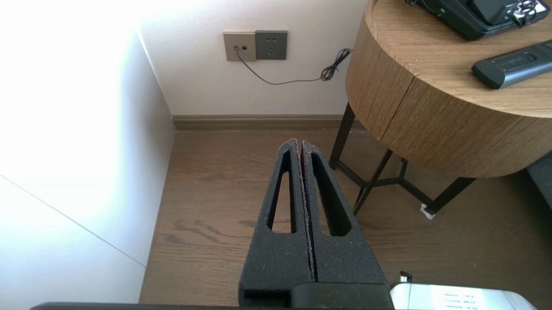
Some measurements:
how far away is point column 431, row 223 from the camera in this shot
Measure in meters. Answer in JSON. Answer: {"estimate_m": 0.880}
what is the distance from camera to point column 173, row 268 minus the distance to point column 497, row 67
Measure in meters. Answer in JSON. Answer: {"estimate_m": 0.436}
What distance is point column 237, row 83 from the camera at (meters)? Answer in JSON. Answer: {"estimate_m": 0.908}
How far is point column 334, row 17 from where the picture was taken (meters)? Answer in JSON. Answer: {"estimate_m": 0.725}
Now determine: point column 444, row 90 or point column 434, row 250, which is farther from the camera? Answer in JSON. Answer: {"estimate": "point column 434, row 250"}
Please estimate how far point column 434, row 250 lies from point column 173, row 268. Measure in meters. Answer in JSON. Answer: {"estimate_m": 0.777}
